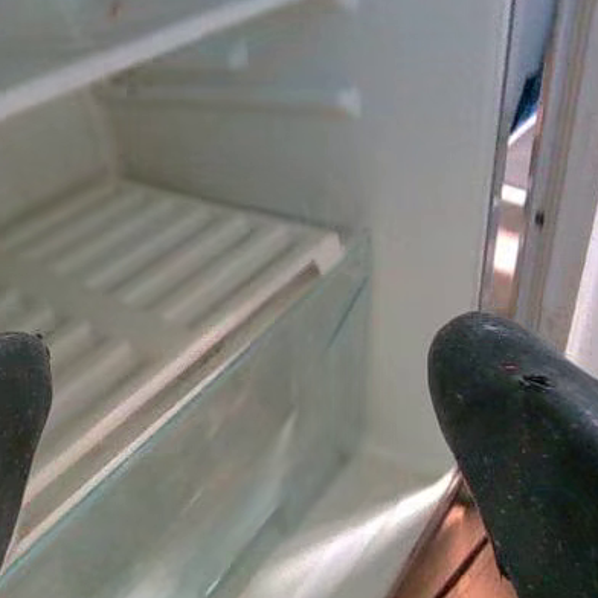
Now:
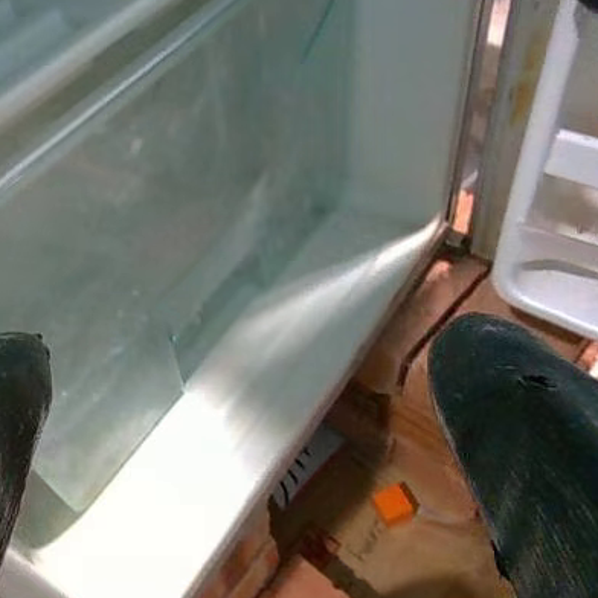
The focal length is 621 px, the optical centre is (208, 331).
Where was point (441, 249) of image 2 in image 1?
[455, 499]
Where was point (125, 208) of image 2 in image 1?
[173, 485]
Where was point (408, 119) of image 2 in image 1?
[421, 387]
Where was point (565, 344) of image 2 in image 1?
out of view
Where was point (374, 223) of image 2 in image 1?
[392, 472]
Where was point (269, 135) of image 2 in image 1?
[298, 405]
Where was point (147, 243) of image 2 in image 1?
[188, 509]
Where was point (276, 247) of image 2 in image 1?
[302, 494]
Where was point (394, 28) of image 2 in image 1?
[407, 318]
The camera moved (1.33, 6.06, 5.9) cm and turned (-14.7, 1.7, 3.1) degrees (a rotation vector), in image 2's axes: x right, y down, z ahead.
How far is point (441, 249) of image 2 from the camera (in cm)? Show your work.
In image 1: (455, 499)
Lens distortion: small
With the camera's turn undone = (455, 499) rotated by (14.7, -1.7, -3.1) degrees = (430, 323)
Shift in y = 323 − 249 = 74 px
Pixels from centre = 323 − 331 = -8 px
Depth = (focal length × move down − pixels from centre × move ahead) ÷ shift = (621 × 6.06 − (-8) × 5.9) ÷ 74 = (3763.26 − (-47.2)) ÷ 74 = 3810.46 ÷ 74 = 51.5 cm
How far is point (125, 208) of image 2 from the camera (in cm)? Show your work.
In image 1: (173, 485)
Lens distortion: small
With the camera's turn undone = (173, 485) rotated by (14.7, -1.7, -3.1) degrees = (160, 325)
Shift in y = 325 − 208 = 117 px
Pixels from centre = 325 − 331 = -6 px
Depth = (focal length × move down − pixels from centre × move ahead) ÷ shift = (621 × 6.06 − (-6) × 5.9) ÷ 117 = (3763.26 − (-35.4)) ÷ 117 = 3798.66 ÷ 117 = 32.5 cm
